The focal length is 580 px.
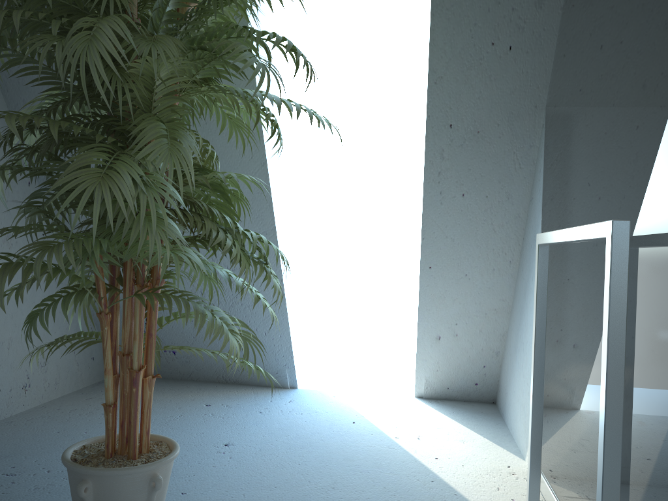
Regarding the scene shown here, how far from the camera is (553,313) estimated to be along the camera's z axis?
191 centimetres

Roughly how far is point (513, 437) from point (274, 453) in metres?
1.07

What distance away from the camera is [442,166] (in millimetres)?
2366

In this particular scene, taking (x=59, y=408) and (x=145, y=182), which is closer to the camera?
(x=145, y=182)

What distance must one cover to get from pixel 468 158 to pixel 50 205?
154 centimetres

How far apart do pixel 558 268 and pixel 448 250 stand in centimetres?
78

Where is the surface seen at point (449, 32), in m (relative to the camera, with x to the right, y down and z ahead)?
(0.41, -0.77, 2.06)

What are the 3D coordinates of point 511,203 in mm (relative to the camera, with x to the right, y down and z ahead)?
(742, -195, 2424)

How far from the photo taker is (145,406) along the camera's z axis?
4.89 feet

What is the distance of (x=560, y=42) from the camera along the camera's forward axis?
1.97m

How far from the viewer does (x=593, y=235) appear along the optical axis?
42.4 inches

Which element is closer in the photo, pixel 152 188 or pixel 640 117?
pixel 152 188

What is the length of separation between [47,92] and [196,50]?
1.85 ft

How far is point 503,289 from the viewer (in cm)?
269

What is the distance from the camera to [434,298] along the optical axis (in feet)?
9.14

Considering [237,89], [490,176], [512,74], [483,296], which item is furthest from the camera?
[483,296]

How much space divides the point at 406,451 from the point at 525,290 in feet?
2.71

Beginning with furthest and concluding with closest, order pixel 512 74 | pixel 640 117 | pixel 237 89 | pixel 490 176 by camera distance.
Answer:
1. pixel 490 176
2. pixel 512 74
3. pixel 237 89
4. pixel 640 117

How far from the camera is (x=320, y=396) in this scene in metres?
3.17

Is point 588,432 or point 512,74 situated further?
point 512,74

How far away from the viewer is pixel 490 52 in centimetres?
207

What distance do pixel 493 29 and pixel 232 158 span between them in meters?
1.16

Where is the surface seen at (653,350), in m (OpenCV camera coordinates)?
(0.61, 0.19, 1.10)
